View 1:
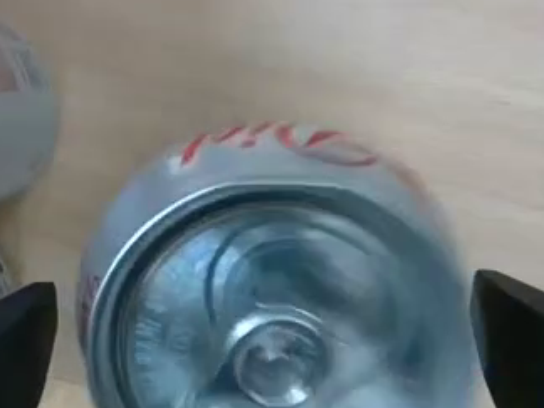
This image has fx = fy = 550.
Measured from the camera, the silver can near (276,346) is 9.5 cm away.
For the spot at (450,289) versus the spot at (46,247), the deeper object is the spot at (46,247).
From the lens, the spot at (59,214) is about 19.3 cm away.
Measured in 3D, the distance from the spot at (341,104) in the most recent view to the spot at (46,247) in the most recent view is 12.0 cm.
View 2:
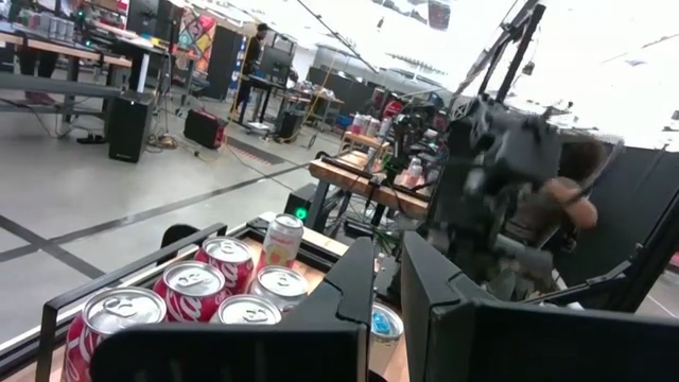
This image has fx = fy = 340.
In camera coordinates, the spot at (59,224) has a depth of 204.5 cm.
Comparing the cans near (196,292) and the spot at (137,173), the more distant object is the spot at (137,173).
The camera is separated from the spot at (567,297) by 63.7 cm.
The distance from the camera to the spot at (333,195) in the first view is 9.1 cm.
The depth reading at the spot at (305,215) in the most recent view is 231.1 cm.
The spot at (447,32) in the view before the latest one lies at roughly 19.5 cm from the camera.
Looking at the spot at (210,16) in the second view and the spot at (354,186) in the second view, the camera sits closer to the spot at (354,186) in the second view.
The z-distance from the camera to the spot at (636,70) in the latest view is 394.9 cm.
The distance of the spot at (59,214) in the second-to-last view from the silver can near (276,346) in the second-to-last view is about 12.7 cm.
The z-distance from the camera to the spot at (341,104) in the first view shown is 19.6 cm.
